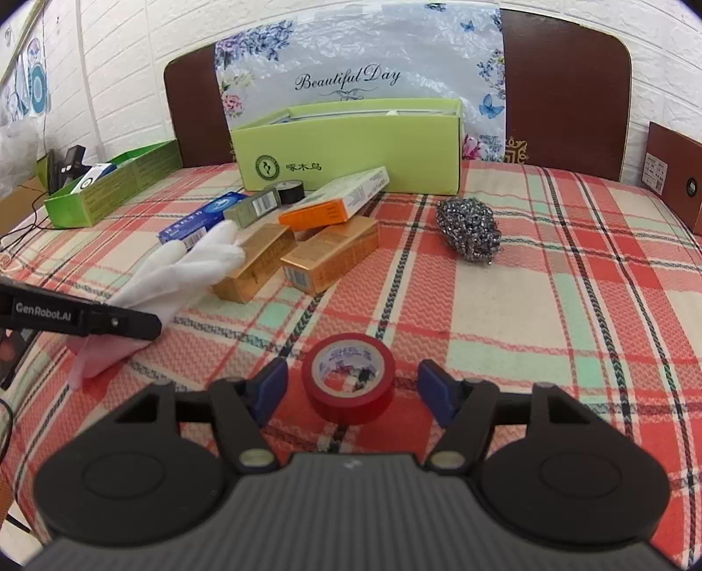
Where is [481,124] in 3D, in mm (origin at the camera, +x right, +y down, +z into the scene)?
(192, -235, 410)

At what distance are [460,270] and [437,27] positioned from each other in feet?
1.208

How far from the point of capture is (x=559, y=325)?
0.182 metres

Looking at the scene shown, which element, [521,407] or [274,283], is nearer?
[521,407]

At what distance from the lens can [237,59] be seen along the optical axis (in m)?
0.446

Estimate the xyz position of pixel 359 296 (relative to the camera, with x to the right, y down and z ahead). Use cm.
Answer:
(0.6, 0.8, 22.4)

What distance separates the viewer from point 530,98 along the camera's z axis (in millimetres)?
360

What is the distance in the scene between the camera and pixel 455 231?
238 mm

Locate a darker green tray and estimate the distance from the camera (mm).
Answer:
[109, 189], 456 mm

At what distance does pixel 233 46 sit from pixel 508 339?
1.973 ft

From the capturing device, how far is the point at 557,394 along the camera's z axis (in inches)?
2.99

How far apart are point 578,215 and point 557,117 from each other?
19.2 cm

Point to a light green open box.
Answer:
[351,149]

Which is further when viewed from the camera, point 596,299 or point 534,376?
point 596,299

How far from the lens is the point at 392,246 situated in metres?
0.269

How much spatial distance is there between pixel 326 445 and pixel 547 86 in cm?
50.2

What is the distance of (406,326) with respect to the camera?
7.78 inches

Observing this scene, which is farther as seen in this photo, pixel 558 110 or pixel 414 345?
pixel 558 110

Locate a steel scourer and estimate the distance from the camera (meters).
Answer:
(470,228), 0.225 meters

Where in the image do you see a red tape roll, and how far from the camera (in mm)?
[351, 377], 165 mm

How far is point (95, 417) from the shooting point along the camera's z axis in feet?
0.498
